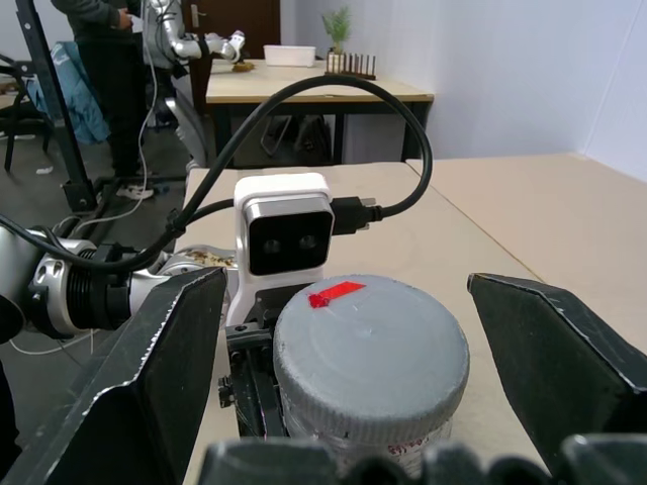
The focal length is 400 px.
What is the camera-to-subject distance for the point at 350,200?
0.206 meters

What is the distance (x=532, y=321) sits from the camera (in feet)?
0.252

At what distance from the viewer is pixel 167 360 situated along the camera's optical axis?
6.5cm

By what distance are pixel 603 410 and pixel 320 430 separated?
0.163 ft

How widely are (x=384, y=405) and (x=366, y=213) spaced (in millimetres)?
140

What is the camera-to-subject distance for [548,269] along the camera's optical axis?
1.408 ft

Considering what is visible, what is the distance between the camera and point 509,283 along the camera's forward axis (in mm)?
86

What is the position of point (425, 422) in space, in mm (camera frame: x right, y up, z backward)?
(21, -36, -79)

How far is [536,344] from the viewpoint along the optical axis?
2.98 inches

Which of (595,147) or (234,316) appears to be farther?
(595,147)

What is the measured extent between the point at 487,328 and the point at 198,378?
0.066 metres

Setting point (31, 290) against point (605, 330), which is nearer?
point (605, 330)

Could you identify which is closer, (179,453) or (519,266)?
(179,453)

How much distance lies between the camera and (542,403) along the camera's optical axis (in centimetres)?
7.4

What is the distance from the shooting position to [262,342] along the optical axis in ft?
0.533

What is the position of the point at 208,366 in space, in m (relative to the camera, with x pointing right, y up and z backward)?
(-0.024, -0.027, -0.088)

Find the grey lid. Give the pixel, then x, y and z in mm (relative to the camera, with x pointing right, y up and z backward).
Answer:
[371,350], at (12, -25, -91)

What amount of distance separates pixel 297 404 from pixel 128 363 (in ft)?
0.125
